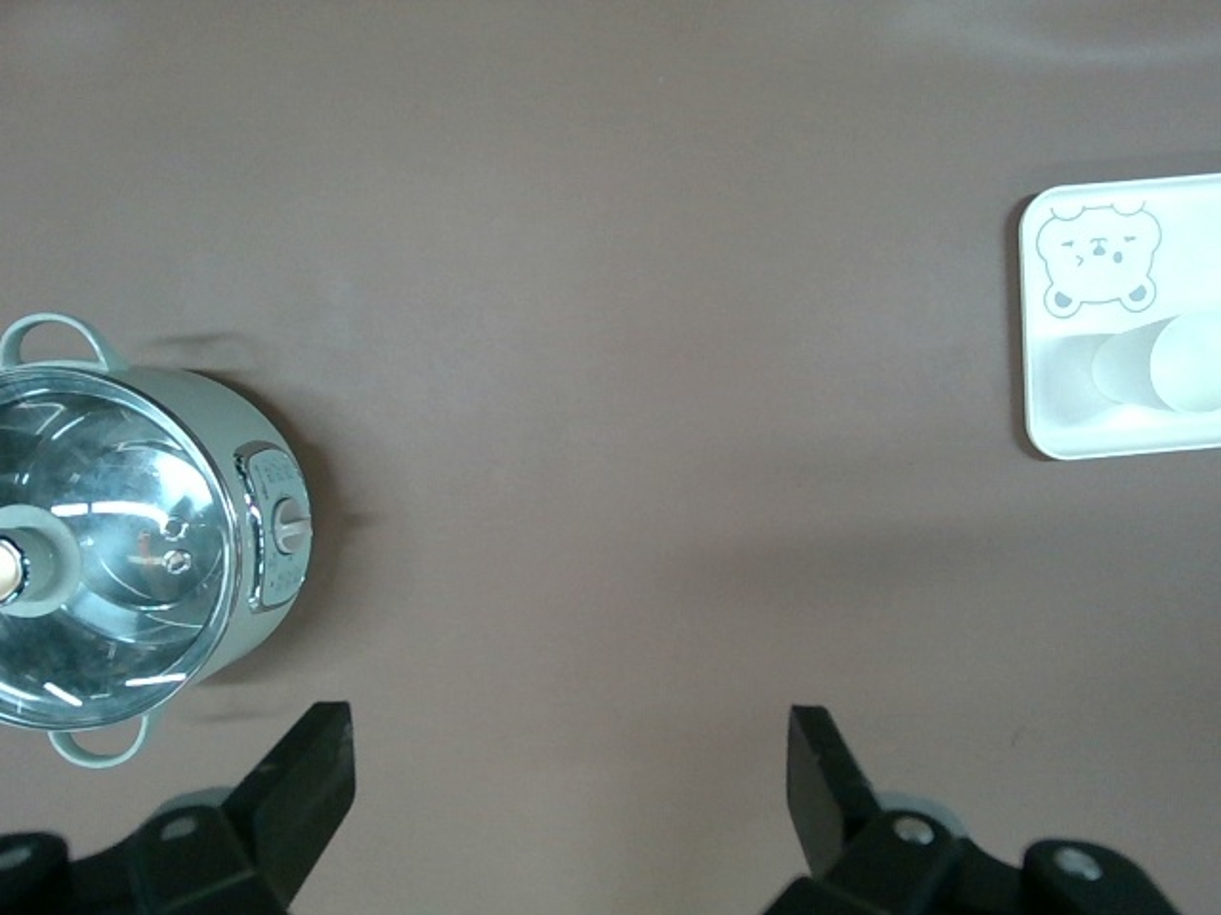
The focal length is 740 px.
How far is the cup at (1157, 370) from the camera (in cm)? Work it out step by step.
Physical span: about 6.4 cm
Endpoints: (1157, 323), (1157, 408)
Span in pixels = 408 - 323 = 85 px
Depth = focal length * physical span / span in pixels = 740 * 6.4 / 85 = 55.7 cm
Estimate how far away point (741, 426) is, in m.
0.615
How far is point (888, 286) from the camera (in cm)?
60.7
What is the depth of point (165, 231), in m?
0.597
